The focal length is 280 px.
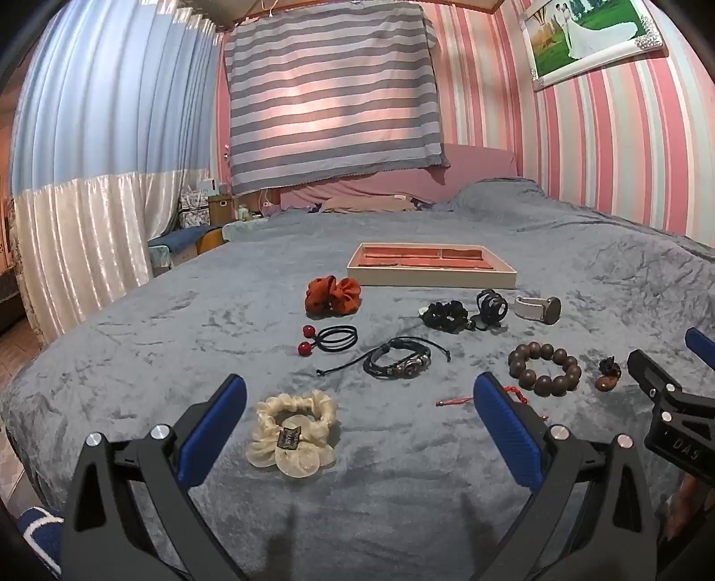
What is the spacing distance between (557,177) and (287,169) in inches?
79.61

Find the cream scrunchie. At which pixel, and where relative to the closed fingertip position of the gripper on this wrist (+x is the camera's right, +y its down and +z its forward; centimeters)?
(292, 439), offset (-4.8, 7.2, 4.7)

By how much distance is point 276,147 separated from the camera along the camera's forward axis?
75.64 inches

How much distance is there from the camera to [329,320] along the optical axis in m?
0.387

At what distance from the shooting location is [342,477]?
0.158 meters

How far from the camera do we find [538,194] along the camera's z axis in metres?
1.496

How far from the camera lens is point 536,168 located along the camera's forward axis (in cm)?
164.1

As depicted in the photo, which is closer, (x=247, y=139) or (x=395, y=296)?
(x=395, y=296)

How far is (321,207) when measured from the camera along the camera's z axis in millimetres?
1915

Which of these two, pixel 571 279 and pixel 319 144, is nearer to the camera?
pixel 571 279

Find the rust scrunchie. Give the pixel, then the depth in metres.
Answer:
[333, 294], 0.384 metres

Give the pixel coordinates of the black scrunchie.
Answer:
[444,315]

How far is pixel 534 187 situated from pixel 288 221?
1685mm

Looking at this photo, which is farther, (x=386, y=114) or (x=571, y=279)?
(x=386, y=114)

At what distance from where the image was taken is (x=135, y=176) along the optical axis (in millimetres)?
1156

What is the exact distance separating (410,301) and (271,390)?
26.0cm

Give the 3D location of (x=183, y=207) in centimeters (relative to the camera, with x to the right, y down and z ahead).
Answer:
(-141.3, -69.2, 182.6)

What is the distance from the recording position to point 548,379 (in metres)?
0.218

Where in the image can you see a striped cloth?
(333,89)

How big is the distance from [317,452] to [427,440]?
0.082 m

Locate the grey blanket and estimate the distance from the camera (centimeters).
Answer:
[133, 356], 28.5 centimeters

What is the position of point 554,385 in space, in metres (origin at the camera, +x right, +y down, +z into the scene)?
(0.197, 0.092, 0.214)

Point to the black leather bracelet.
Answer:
(399, 360)
